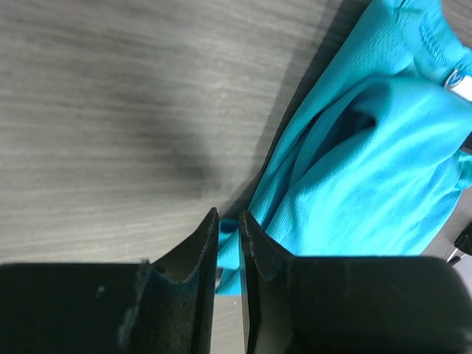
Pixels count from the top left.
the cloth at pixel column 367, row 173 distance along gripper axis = 29 millimetres
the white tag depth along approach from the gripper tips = 78 millimetres
